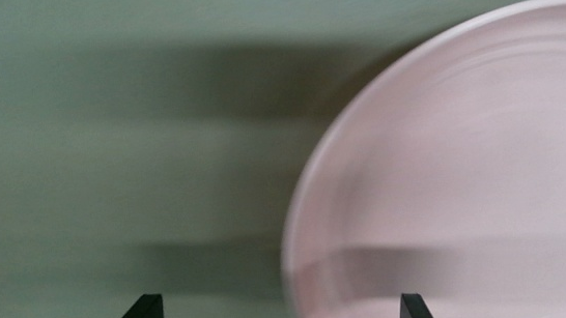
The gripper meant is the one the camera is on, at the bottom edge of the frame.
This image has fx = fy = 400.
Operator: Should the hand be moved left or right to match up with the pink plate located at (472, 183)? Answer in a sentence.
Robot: The pink plate located at (472, 183) lies to the gripper's right.
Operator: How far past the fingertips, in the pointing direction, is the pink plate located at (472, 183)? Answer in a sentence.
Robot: Measured along the approach axis, the fingertips are short of the pink plate located at (472, 183) by 0.7 cm.
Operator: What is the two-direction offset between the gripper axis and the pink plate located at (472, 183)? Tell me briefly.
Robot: Move 7.9 cm to the right and 4.8 cm up.
